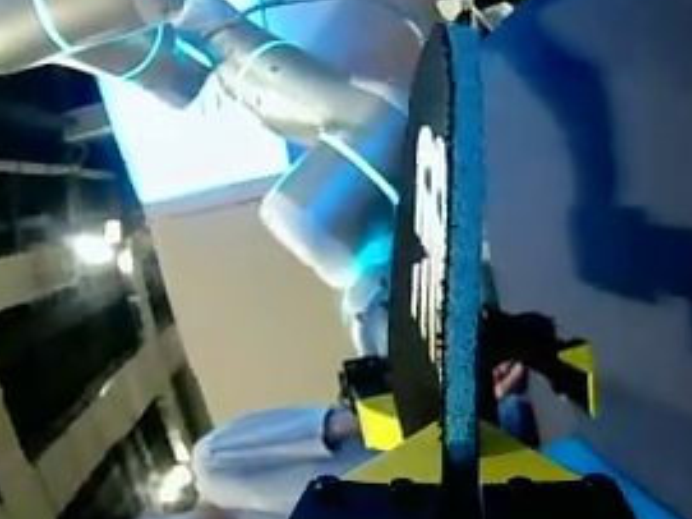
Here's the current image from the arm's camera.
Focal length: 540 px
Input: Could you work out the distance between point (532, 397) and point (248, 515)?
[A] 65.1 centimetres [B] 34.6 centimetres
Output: [A]
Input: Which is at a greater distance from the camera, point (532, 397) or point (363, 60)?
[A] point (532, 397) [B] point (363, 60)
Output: [B]
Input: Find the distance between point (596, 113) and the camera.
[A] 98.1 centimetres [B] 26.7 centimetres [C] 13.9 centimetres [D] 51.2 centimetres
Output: [D]
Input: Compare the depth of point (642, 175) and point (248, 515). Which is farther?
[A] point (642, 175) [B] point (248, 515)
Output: [B]
